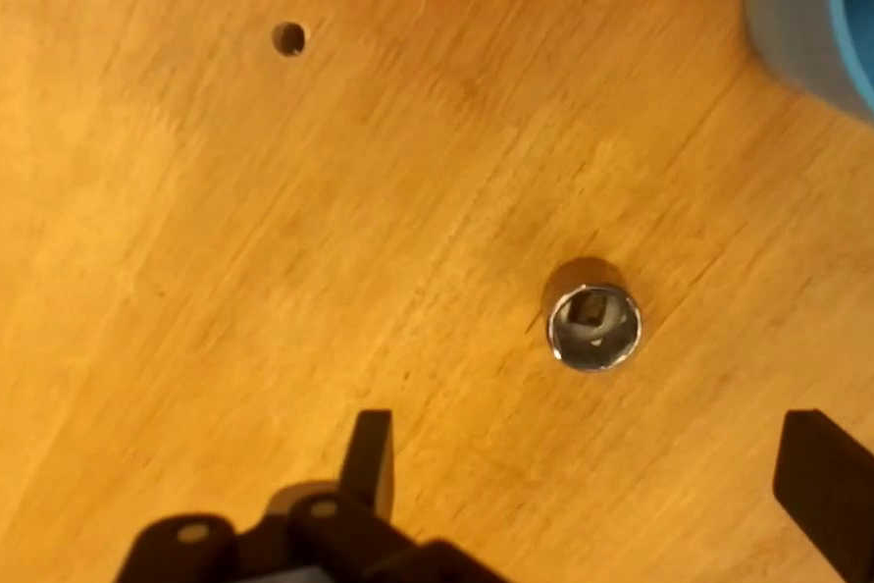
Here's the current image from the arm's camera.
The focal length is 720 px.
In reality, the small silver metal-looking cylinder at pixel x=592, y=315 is 27 millimetres wide.
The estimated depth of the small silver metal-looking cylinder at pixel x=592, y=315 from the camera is 217 millimetres.
